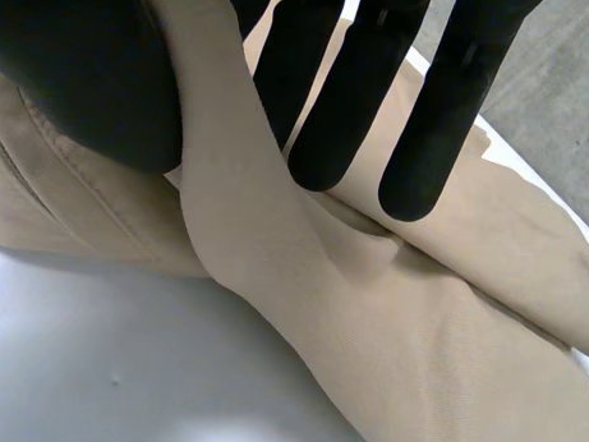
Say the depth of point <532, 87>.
25.3 inches, roughly.

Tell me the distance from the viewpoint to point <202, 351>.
Depth: 6.8 inches.

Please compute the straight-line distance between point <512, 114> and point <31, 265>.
About 25.2 inches, straight-line.

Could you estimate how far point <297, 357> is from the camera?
Maybe 7.8 inches.

